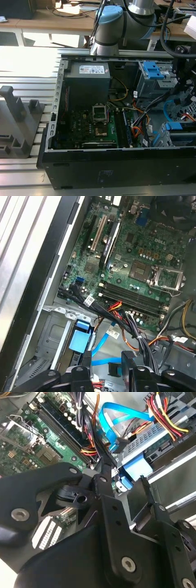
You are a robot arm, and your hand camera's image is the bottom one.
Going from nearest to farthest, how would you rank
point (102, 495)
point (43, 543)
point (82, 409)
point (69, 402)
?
point (102, 495) → point (82, 409) → point (69, 402) → point (43, 543)

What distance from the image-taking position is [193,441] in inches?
7.32

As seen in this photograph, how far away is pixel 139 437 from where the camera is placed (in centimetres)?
24.4

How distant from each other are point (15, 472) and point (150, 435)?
0.316 metres

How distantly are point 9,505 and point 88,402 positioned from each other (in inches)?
11.60

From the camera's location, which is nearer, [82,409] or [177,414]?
[177,414]

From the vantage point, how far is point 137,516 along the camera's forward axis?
126 mm

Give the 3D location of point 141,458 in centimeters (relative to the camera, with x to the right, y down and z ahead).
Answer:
(5.1, -3.7, 20.4)

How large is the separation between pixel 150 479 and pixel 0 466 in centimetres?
33.8

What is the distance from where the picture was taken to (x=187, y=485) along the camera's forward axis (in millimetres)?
256

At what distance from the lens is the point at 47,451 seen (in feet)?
1.203

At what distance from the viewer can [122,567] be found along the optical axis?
0.061m

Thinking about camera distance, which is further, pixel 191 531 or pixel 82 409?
pixel 82 409

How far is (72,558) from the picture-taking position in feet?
0.208

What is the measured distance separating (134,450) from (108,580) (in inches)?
6.98

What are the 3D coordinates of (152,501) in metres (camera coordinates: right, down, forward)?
(0.038, 0.008, 0.124)

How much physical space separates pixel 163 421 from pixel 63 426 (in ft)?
0.603

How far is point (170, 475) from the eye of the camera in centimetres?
30.4

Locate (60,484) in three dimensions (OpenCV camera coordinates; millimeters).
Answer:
(-20, -3, 96)

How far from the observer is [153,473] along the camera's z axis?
21.7cm

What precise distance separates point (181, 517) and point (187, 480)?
73mm

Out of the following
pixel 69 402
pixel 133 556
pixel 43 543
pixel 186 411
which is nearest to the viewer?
pixel 133 556
